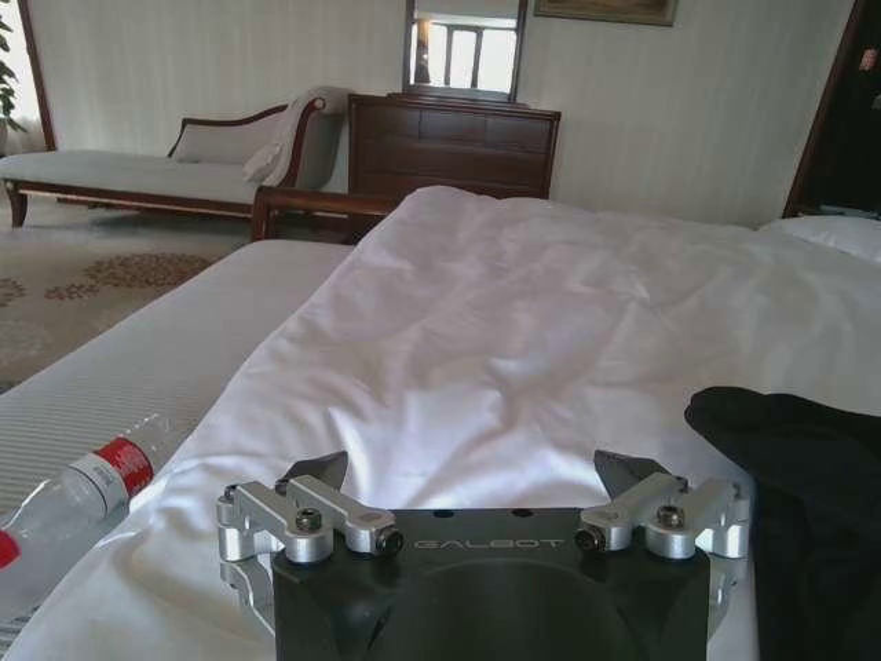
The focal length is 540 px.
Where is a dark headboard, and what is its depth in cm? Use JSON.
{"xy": [410, 143], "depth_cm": 301.7}
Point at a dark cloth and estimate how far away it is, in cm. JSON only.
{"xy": [808, 453], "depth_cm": 35.5}
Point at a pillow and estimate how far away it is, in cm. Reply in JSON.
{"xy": [851, 234], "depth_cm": 136.4}
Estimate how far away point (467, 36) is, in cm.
317.7
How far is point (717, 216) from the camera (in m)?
3.507
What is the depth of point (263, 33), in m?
3.257
